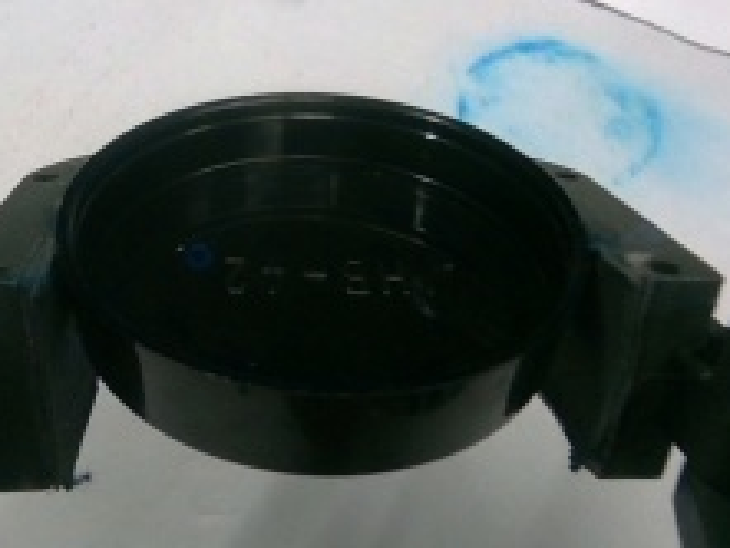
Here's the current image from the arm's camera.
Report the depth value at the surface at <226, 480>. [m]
The range from the camera to the surface at <226, 480> is 0.13 meters.
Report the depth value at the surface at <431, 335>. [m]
The range from the camera to the surface at <431, 335> is 0.09 meters.
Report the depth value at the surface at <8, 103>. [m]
The range from the camera to the surface at <8, 103> is 0.19 meters.
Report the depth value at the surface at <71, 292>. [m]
The range from the camera to the surface at <71, 292> is 0.08 meters.
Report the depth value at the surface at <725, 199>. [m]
The range from the camera to the surface at <725, 199> is 0.16 meters.
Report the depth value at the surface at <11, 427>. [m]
The range from the camera to the surface at <11, 427> is 0.07 meters.
